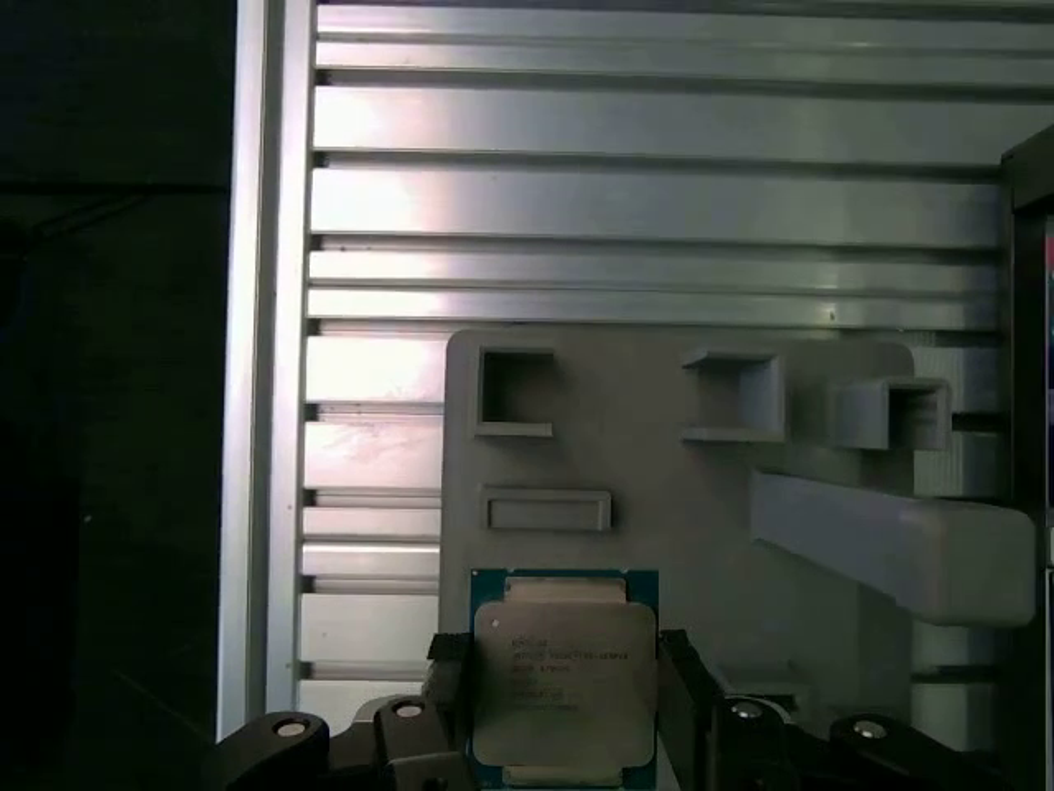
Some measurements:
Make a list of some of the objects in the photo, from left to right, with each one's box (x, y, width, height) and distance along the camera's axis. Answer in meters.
gray plastic block: [440, 325, 474, 405]; 0.299 m
gray plastic block: [481, 488, 130, 44]; 0.287 m
gray plastic block: [682, 348, 104, 95]; 0.285 m
gray plastic block: [751, 471, 285, 155]; 0.160 m
gray plastic block: [832, 377, 118, 73]; 0.261 m

